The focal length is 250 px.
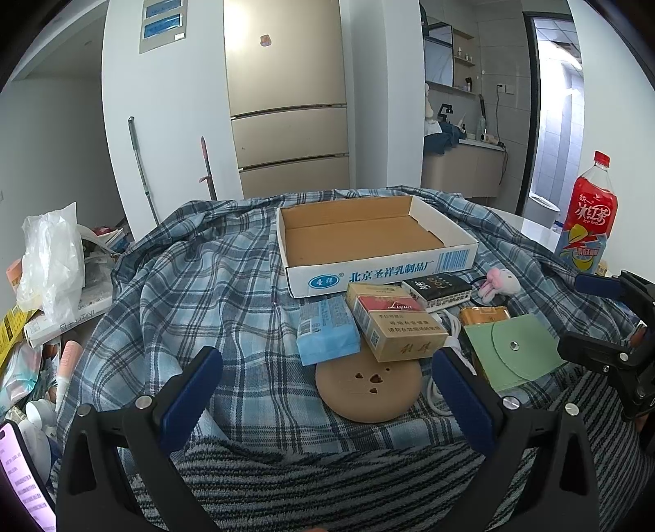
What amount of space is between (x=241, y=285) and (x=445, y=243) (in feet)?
0.957

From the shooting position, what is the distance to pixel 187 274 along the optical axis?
31.8 centimetres

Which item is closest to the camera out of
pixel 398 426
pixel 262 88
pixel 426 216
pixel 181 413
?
pixel 181 413

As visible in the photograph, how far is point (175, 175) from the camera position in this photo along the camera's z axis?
1320 mm

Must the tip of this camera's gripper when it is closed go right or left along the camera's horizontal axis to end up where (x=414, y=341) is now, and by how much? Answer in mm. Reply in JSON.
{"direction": "right", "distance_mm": 61}

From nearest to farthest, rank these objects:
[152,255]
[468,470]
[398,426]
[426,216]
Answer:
[468,470] < [398,426] < [152,255] < [426,216]

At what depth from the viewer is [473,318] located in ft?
0.678

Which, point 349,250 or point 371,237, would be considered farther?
point 371,237

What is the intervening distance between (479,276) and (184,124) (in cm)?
167.3

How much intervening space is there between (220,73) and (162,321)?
5.151 feet

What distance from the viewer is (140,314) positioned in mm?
208

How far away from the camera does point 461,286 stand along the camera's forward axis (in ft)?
0.762

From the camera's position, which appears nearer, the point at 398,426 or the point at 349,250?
the point at 398,426

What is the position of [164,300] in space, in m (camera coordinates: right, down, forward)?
(-0.203, 0.030, 0.264)

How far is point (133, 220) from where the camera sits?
53.77 inches

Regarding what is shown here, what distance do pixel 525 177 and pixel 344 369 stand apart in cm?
216.1

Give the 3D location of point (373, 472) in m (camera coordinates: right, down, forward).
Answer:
(0.025, 0.107, 0.104)

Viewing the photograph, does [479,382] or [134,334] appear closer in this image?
[479,382]

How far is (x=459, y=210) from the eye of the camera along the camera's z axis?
1.314ft

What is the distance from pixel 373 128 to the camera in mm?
1279

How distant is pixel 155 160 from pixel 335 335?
1.719 metres

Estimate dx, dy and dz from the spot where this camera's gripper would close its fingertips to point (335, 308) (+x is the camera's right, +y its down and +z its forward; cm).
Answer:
(0.6, -0.9, 6.9)

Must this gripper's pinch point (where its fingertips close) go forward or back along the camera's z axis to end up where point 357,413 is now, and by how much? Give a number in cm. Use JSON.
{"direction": "forward", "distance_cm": 1.9}

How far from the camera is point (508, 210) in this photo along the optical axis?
165.1 cm

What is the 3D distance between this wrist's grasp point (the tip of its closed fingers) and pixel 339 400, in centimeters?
5.8

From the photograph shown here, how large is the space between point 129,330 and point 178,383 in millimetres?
200

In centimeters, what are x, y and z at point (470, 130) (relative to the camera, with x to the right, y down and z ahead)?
(121.5, -124.4, 162.4)
